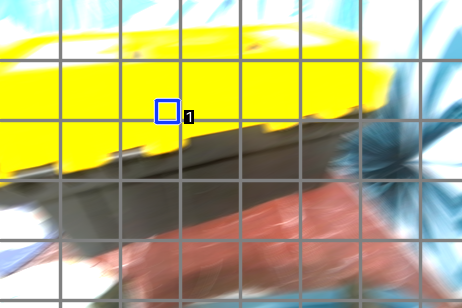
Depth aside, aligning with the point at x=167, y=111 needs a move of 5.0 centimeters left and 5.2 centimeters up.
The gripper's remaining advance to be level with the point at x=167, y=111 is 9.2 centimeters.
